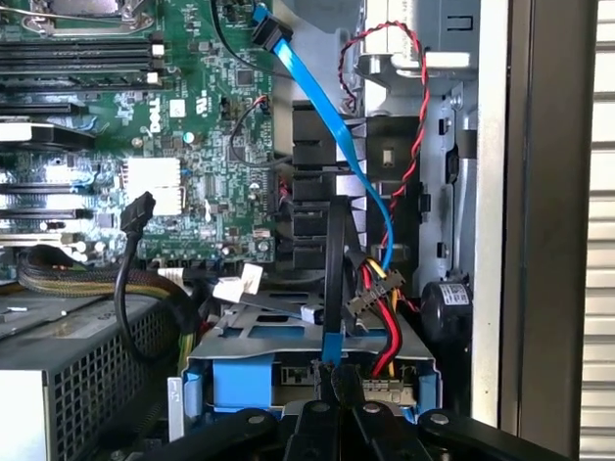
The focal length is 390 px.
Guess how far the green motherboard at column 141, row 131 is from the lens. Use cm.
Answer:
30
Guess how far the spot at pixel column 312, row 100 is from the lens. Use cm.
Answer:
18
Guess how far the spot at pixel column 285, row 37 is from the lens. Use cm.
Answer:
18
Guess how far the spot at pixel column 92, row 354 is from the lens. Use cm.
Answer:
20
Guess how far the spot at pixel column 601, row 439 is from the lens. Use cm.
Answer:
33
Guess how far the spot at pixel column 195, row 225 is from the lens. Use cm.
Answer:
31
